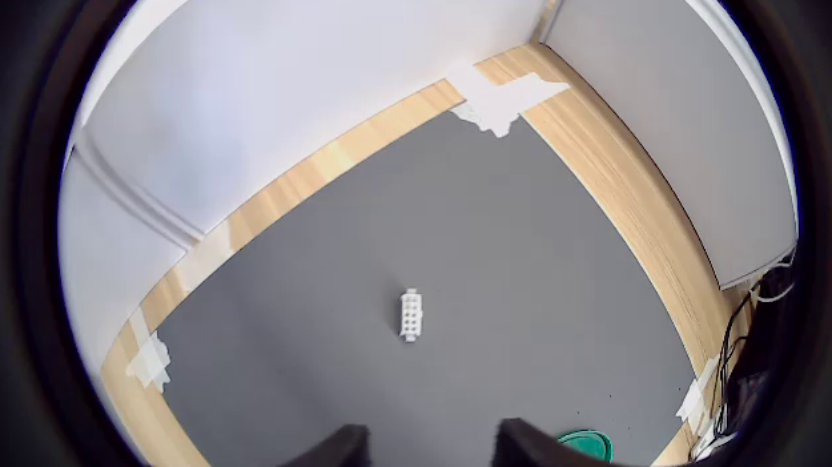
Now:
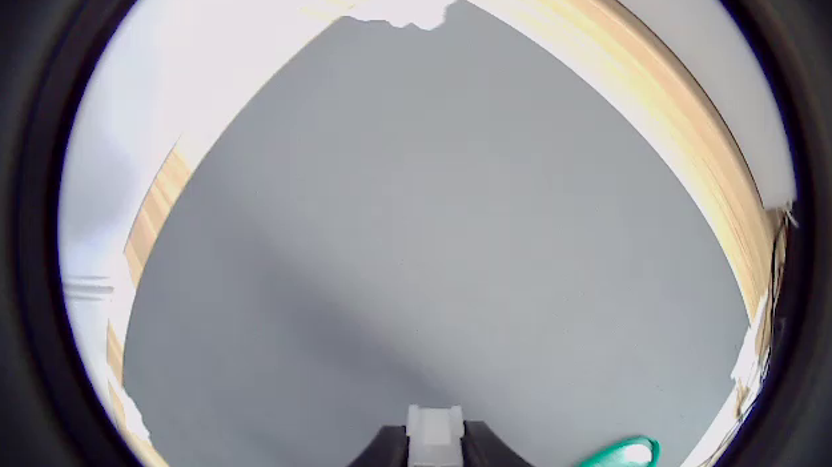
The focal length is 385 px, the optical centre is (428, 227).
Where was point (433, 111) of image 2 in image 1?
[498, 194]
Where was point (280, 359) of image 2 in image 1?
[373, 320]
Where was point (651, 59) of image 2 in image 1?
[640, 177]
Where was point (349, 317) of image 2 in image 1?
[429, 299]
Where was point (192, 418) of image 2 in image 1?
[257, 362]
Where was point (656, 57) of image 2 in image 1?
[645, 176]
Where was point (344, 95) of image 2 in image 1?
[448, 170]
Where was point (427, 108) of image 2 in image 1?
[495, 192]
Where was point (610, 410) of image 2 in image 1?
[572, 396]
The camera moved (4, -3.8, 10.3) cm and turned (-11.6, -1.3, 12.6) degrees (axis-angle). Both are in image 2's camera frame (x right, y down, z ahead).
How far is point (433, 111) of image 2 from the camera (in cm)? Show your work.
In image 1: (498, 194)
Lens distortion: small
Without the rotation = (498, 194) rotated by (11.6, 1.3, -12.6) degrees = (492, 97)
Shift in x = 492 - 433 = 59 px
Pixels from centre = 492 - 428 = 64 px
Depth = (focal length · move right - pixels from centre · move ahead) / shift = (385 · 4 - 64 · 10.3) / 59 = (1540 - 659.2) / 59 = 880.8 / 59 = 14.9 cm
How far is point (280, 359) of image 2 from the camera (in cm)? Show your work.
In image 1: (373, 320)
Lens distortion: too large to triangulate
Depth ≈ 13.5 cm
